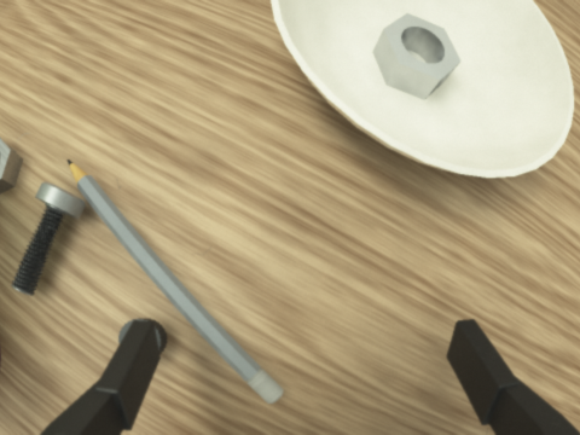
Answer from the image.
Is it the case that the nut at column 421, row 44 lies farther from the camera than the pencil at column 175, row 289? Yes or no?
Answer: yes
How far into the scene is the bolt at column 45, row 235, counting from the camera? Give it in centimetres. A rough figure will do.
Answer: 14
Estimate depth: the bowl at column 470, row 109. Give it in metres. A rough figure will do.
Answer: 0.19
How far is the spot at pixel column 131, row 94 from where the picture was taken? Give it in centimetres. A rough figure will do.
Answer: 18
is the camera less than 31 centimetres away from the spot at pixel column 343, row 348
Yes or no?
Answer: yes
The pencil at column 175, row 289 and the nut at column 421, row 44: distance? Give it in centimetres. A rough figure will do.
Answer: 18
